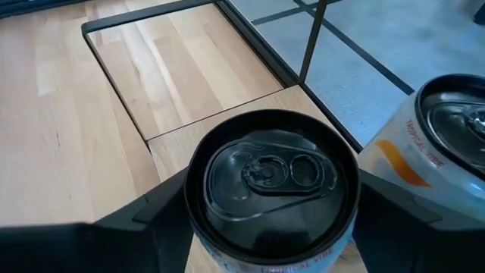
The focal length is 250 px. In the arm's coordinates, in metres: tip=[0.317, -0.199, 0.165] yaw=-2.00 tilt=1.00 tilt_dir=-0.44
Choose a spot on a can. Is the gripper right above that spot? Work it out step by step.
Can: at (271, 186)
Spot straight below the gripper: (266, 179)
Gap right in the image: about 0.000 m
Gap up in the image: about -0.013 m
Image right, in the arm's axes = (cos(yaw), sin(yaw)) = (cos(-2.00), sin(-2.00)) = (-0.416, -0.909)
Image up, in the arm's axes = (-sin(yaw), cos(yaw)) = (0.909, -0.416)
Move = gap right * image right + gap up * image up = 0.000 * (-0.416, -0.909) + (-0.013) * (0.909, -0.416) = (-0.012, 0.005) m
Goal = tip + move = (0.317, -0.199) + (-0.012, 0.005) = (0.305, -0.194) m
Distance to move = sqrt((-0.012)^2 + 0.005^2) = 0.013 m
Lined up (within 0.02 m)? 0.013 < 0.02, so yes
